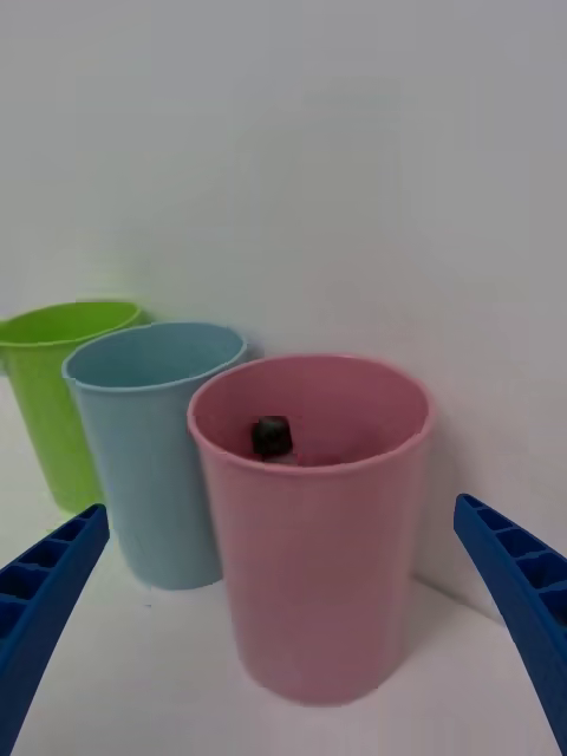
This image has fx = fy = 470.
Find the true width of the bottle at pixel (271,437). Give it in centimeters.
3 cm
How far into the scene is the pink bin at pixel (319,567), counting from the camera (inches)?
11 in
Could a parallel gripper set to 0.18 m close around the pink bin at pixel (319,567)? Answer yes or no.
yes
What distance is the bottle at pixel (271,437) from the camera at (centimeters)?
40 cm
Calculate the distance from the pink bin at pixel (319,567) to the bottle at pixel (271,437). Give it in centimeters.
14 cm
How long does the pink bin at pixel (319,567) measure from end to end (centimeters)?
27 cm
